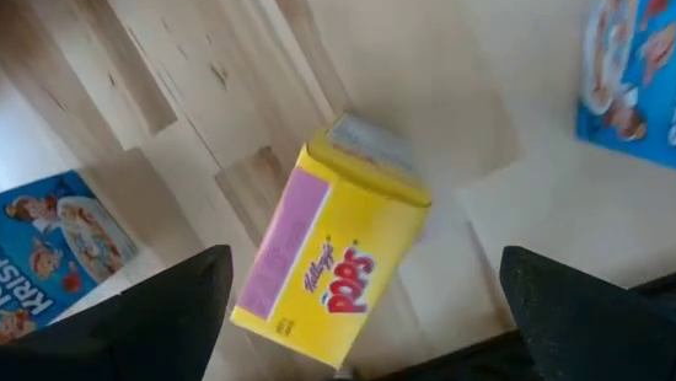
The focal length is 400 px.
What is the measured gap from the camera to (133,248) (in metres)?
0.275

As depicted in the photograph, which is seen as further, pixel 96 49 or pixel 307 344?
pixel 96 49

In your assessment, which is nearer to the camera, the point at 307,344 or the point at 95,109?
the point at 307,344

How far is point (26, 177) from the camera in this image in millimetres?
269

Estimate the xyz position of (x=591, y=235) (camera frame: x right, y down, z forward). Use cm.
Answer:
(15.4, 2.7, 24.1)

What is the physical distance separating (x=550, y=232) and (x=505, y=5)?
0.135 m

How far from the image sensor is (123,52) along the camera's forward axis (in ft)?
0.793

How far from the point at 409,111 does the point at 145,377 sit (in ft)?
0.655

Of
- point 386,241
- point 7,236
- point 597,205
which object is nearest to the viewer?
point 386,241

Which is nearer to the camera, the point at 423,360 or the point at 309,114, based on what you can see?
the point at 309,114

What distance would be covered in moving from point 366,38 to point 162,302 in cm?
19.5

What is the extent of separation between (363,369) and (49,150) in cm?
26.1

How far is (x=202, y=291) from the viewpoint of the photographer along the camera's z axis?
0.280 ft

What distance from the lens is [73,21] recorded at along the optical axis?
24.0 cm

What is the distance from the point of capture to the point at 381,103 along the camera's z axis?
23.4 centimetres

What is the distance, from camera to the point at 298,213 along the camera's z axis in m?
0.126

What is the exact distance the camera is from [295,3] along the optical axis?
225 mm

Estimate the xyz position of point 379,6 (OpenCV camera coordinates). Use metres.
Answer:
(0.023, -0.102, 0.221)

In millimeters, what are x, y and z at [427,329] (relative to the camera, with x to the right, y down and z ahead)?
(60, 95, 268)

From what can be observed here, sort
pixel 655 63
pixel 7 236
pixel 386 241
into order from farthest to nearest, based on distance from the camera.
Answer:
pixel 7 236
pixel 655 63
pixel 386 241

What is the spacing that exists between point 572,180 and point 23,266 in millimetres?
307

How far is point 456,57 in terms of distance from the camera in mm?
224

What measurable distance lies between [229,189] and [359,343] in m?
0.138
